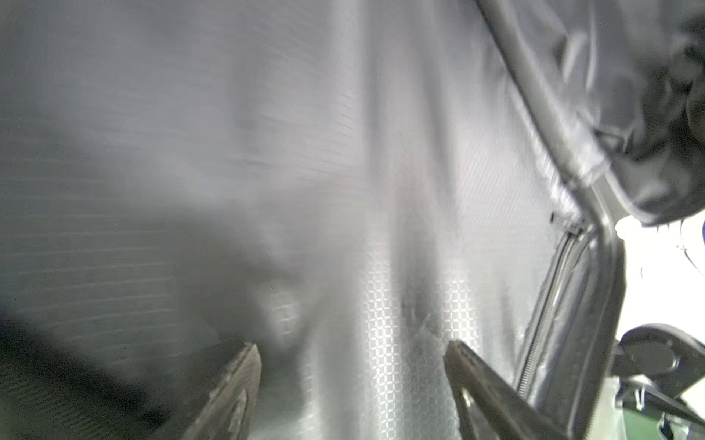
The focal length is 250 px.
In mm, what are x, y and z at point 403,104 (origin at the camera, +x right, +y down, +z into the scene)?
(28, -58, 131)

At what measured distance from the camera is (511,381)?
19.6cm

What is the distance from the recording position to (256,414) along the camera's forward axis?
113 mm

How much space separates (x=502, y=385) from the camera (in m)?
0.068

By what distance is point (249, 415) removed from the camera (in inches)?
3.42

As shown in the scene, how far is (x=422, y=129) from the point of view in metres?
0.136

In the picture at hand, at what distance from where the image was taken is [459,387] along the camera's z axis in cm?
8.4

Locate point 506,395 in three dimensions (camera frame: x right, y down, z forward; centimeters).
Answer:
(4.1, 4.3, 6.5)

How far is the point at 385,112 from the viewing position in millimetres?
126

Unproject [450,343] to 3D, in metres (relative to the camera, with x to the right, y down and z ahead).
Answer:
(0.037, 0.042, 0.091)

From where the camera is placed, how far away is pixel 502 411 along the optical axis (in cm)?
6.1

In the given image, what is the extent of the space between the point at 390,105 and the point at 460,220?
0.245 feet

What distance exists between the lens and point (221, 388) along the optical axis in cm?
7.2
